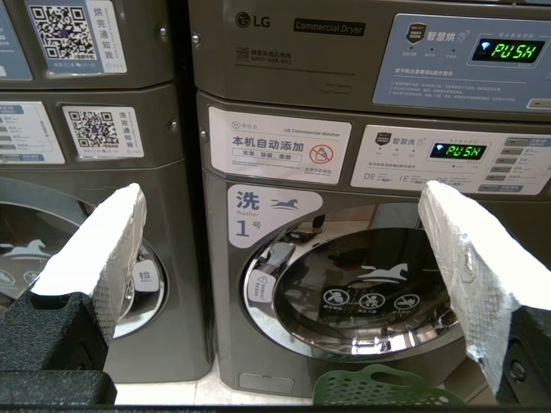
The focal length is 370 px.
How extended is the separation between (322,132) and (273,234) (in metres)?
0.217

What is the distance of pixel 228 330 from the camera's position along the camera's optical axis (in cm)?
90.4

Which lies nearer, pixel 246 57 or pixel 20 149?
pixel 246 57

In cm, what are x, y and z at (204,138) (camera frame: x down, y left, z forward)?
(-10.0, 10.6, 54.3)

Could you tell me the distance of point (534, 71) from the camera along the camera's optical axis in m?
0.444

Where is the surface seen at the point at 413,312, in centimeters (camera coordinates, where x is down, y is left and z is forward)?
(23.3, -30.0, 83.3)

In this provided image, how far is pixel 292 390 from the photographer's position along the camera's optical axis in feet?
3.609

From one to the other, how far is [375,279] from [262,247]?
0.246 metres

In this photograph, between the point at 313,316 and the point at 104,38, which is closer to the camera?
the point at 104,38

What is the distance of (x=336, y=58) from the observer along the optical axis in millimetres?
435

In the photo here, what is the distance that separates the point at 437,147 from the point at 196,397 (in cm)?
101.0

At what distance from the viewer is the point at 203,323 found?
96.1 centimetres

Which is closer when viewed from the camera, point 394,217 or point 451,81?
point 451,81

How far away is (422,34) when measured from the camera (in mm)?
414

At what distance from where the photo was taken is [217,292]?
811 millimetres

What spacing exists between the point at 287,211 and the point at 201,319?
0.482m

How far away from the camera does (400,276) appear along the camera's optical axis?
74.9 centimetres
